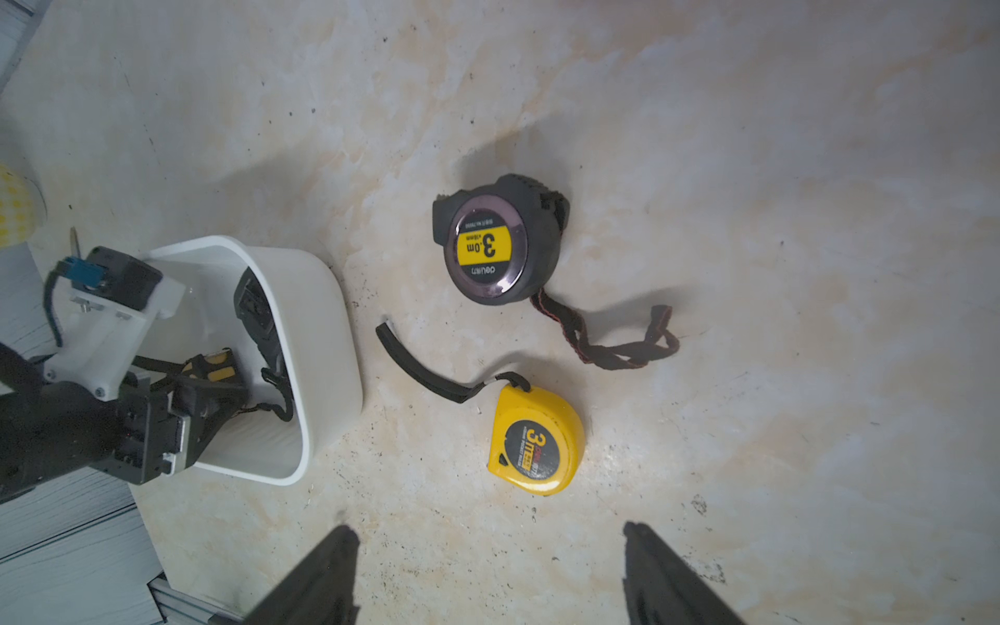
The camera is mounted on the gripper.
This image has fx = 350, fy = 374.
wrist-cam vertical offset from the gripper axis to the round dark tape measure @ (498,224): Up: 6 cm
fingers to the round dark tape measure @ (498,224) forward along the gripper's axis: 11 cm
